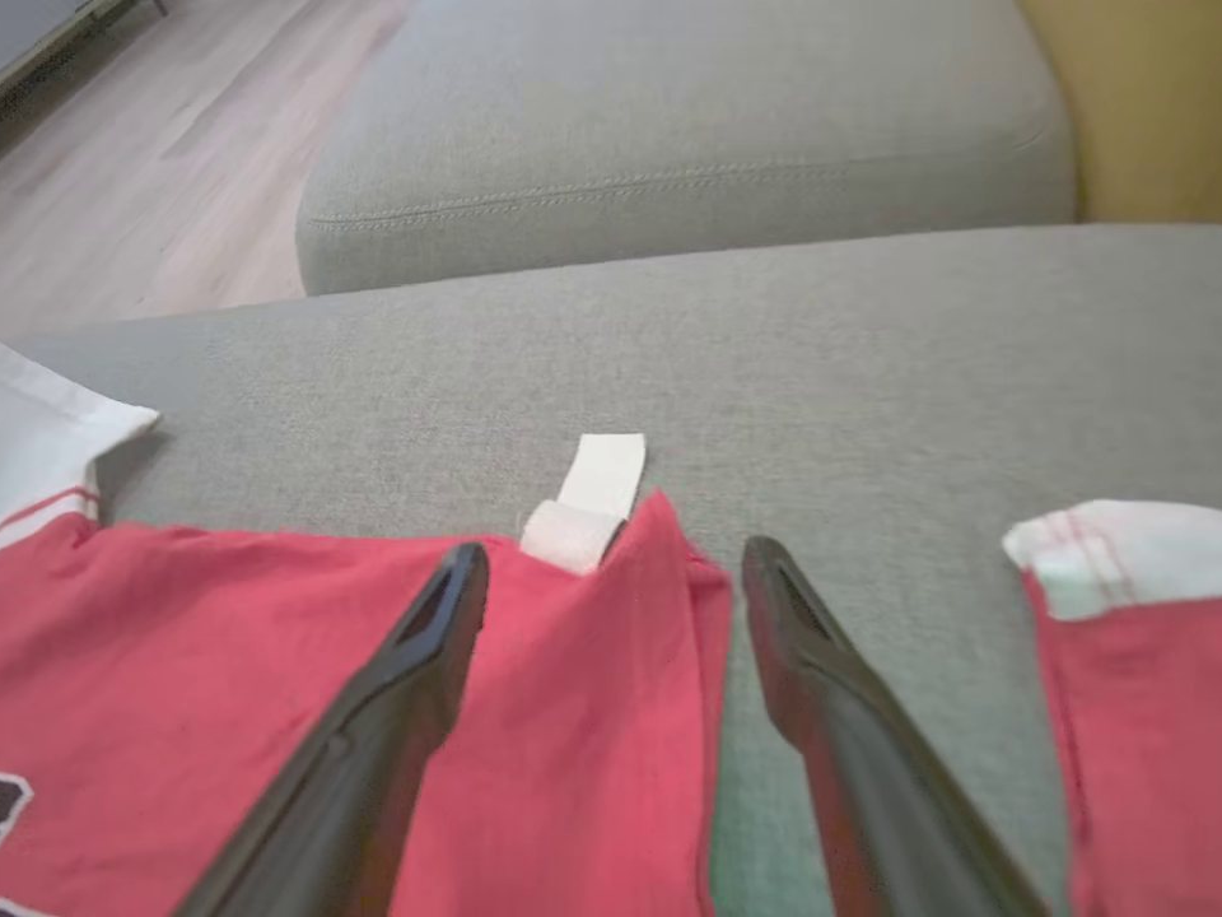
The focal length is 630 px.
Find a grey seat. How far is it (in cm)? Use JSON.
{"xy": [573, 131], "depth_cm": 40.4}
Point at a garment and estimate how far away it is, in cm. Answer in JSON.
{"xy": [70, 676], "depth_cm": 19.9}
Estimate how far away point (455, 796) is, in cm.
15.5
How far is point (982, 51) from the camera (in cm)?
37.7
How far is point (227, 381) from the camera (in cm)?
29.2
